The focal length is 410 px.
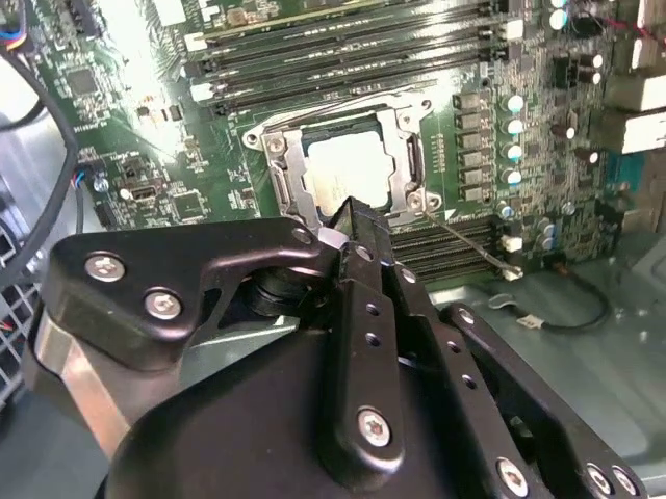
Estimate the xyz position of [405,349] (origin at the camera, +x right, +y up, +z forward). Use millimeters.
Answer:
(19, -26, 105)

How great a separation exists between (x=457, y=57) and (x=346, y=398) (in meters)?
0.198

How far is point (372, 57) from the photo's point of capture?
20.8cm

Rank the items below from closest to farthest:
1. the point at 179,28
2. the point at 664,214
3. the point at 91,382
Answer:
the point at 91,382
the point at 179,28
the point at 664,214

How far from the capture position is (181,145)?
0.224m

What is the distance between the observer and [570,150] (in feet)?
0.781

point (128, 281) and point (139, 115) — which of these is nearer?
point (128, 281)

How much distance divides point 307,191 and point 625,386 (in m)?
0.182

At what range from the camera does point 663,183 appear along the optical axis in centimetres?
21.9

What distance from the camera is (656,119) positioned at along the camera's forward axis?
20.2 centimetres

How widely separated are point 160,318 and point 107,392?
0.014 metres

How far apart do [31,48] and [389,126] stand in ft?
0.594

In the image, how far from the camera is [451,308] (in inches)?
4.82

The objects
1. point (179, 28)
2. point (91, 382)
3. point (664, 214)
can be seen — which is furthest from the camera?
point (664, 214)

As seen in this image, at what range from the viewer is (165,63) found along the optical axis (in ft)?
0.673

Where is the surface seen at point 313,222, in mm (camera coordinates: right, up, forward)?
(-10, 14, 241)

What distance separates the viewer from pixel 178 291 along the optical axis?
76 millimetres

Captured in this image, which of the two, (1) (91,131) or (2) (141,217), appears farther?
(2) (141,217)

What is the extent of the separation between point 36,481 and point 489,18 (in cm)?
31.7

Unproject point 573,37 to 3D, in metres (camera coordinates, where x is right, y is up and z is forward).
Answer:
(0.125, 0.107, 0.210)

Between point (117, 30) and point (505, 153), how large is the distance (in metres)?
0.212

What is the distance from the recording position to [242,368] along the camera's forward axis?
73 millimetres
